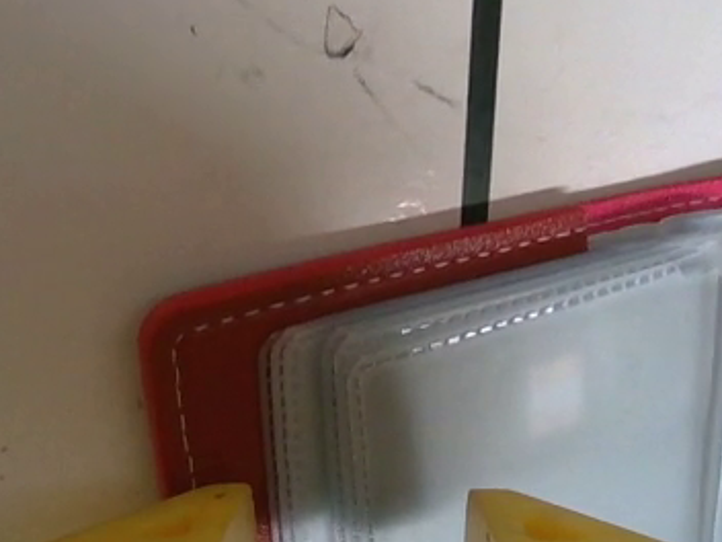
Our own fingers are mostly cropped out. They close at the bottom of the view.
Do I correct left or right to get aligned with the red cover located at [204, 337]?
Left
